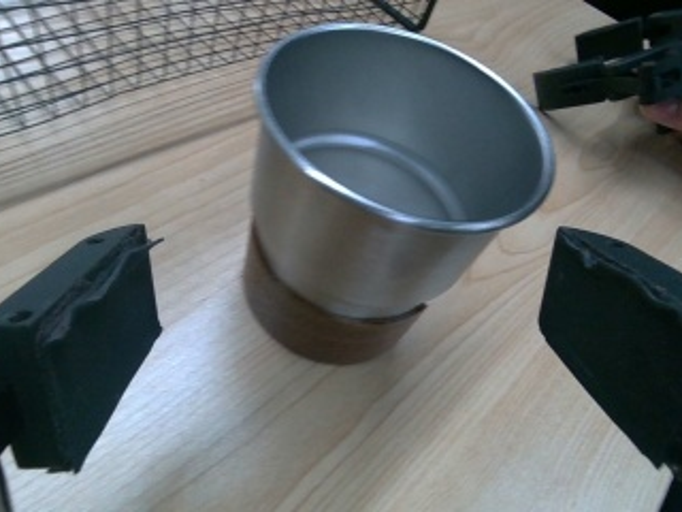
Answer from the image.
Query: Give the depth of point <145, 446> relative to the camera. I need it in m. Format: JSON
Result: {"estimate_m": 0.14}
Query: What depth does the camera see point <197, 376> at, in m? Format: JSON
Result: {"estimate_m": 0.15}
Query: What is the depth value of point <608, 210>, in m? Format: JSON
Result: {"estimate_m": 0.26}
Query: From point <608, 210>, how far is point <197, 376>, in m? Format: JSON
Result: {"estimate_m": 0.23}
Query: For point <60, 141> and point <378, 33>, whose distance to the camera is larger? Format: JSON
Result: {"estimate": "point <60, 141>"}
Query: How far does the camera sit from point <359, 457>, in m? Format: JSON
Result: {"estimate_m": 0.15}
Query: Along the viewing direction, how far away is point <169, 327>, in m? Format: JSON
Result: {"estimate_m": 0.16}
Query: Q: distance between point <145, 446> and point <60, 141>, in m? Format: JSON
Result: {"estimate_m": 0.13}
